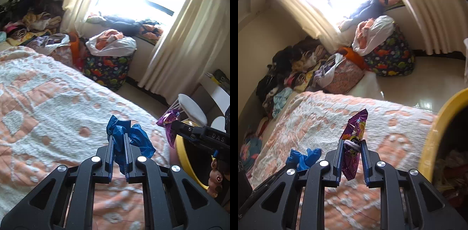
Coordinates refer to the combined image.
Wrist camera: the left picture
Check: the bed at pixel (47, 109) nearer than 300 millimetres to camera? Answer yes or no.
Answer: yes
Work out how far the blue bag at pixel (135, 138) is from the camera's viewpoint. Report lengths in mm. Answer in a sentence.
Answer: The depth of the blue bag at pixel (135, 138) is 127 millimetres.
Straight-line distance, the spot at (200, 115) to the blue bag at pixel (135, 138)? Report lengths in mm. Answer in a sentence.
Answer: Between the spot at (200, 115) and the blue bag at pixel (135, 138), the distance is 847 millimetres.
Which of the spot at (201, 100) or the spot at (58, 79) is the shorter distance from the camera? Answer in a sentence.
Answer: Comparing the spot at (201, 100) and the spot at (58, 79), the smaller distance from the camera belongs to the spot at (58, 79).
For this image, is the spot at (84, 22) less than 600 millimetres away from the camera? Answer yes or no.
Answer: no
